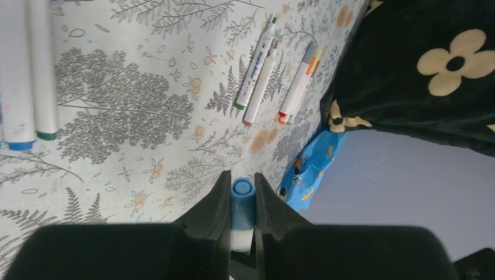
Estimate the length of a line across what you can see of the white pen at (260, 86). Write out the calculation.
Physical size: about 11.2 cm
Endpoints: (246, 125), (277, 43)
Size in pixels = sqrt((277 - 246)^2 + (125 - 43)^2) = 88 px
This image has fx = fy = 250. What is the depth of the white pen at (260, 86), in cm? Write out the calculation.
Depth = focal length * physical size / size in pixels = 250 * 11.2 / 88 = 31.8 cm
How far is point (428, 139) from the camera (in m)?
0.55
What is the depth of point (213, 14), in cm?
22.0
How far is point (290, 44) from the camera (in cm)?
34.8
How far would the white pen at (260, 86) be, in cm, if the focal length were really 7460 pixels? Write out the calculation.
Depth = focal length * physical size / size in pixels = 7460 * 11.2 / 88 = 949.5 cm
